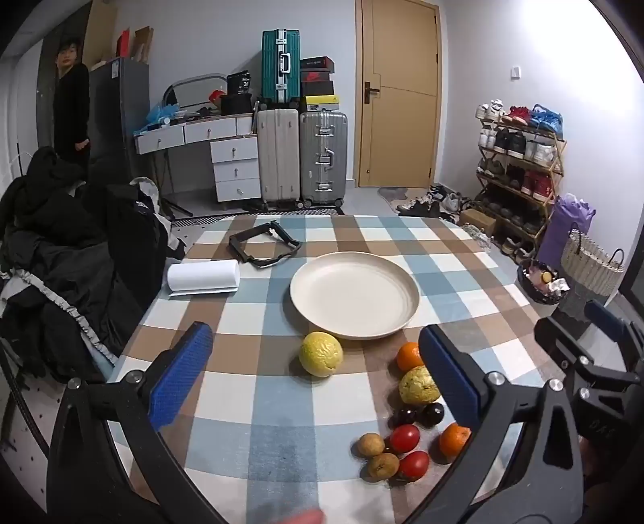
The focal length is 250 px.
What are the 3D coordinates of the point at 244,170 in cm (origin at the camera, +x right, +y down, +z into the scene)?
(-59.3, -69.0, 192.8)

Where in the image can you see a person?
(72, 101)

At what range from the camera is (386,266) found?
50.6 cm

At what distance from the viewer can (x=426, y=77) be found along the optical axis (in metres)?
2.21

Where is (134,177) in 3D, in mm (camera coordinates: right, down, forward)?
(-1740, -725, 1832)

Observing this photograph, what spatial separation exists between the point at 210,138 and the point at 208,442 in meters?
2.10

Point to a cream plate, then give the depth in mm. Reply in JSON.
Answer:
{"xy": [354, 300], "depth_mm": 449}

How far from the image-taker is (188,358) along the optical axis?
8.4cm

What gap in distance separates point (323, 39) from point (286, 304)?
278.0 cm

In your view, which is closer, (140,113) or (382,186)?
(140,113)

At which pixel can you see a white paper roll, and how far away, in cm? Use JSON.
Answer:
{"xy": [203, 276], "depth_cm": 44.4}

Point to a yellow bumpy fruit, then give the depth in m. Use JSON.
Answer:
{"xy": [320, 354], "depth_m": 0.295}

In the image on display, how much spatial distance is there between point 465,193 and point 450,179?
34.2cm

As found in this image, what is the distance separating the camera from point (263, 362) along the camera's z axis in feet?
1.09

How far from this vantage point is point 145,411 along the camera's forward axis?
0.05m

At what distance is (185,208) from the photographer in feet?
7.45

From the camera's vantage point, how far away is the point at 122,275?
0.60 metres

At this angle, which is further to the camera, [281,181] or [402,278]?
[281,181]

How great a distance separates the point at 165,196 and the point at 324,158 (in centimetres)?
194.4

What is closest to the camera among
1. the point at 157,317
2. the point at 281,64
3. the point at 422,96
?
the point at 157,317

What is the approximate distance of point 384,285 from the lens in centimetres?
47.8
